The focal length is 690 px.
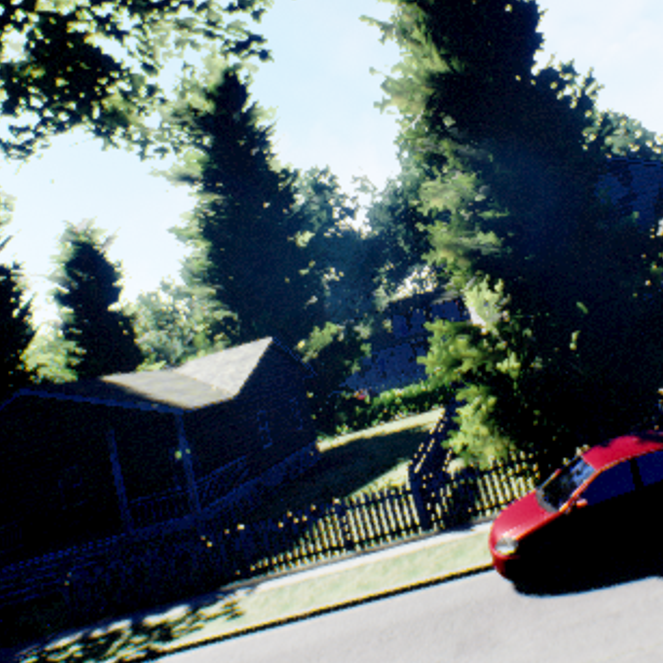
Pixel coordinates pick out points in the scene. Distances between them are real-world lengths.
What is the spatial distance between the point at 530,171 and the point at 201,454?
19.5 metres

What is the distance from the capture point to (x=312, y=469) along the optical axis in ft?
119

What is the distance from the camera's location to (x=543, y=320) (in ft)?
51.5

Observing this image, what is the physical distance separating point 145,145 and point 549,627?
8.63 metres

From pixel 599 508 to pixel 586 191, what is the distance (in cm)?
711

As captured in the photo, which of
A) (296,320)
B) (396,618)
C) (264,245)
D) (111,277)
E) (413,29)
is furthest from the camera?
(111,277)

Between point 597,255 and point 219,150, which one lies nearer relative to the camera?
point 597,255

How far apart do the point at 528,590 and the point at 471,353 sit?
5.50 m

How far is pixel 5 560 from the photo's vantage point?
29.5 meters

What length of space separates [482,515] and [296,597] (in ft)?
15.4

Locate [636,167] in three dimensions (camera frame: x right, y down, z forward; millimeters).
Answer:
(14109, -7589, 29685)

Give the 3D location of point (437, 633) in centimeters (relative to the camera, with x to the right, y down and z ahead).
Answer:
(176, 460, 1172)

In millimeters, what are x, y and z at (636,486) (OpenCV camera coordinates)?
(5189, 2551, 11743)

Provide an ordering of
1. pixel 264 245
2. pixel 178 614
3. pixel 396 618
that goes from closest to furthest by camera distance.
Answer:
1. pixel 396 618
2. pixel 178 614
3. pixel 264 245

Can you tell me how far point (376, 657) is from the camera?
11.6 m

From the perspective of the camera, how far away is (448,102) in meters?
16.5

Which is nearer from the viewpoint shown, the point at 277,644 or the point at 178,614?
the point at 277,644

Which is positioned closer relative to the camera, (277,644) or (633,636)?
(633,636)

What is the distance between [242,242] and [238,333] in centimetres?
657

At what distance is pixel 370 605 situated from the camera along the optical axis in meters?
14.1

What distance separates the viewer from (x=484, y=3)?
647 inches

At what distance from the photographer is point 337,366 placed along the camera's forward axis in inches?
1661

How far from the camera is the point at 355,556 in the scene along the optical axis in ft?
57.2
